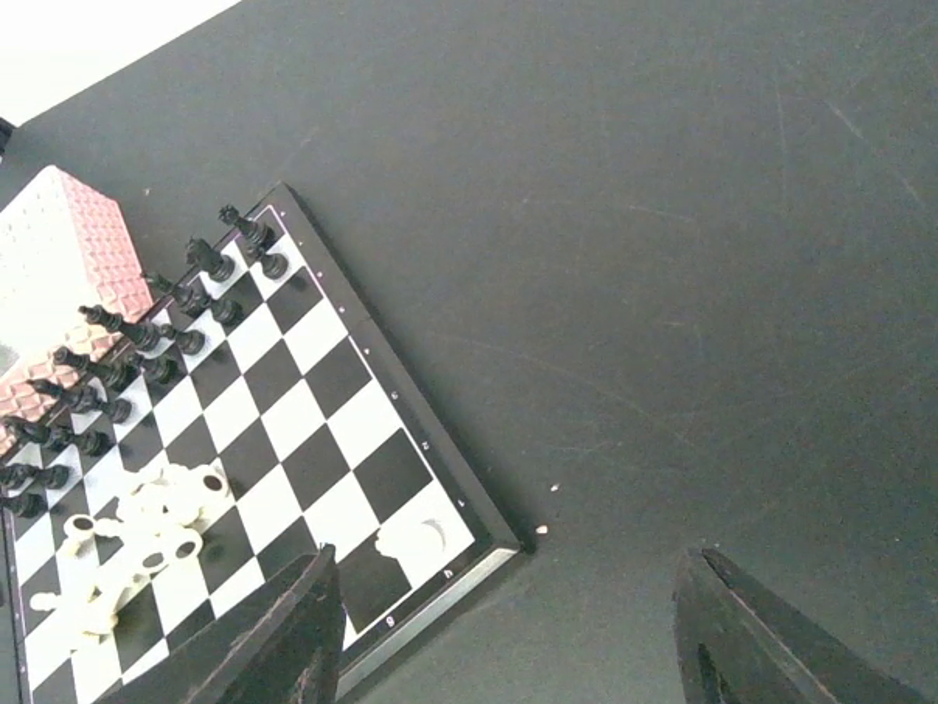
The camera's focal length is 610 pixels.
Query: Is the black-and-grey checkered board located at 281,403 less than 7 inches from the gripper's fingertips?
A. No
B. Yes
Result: A
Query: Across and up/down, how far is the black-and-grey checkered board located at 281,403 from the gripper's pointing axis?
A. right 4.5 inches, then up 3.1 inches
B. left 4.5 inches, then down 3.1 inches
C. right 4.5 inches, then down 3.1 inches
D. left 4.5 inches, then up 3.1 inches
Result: B
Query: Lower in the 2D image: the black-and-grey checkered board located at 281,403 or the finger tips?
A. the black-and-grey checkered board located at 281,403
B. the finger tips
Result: B
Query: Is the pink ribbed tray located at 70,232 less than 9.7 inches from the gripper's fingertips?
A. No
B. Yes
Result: A
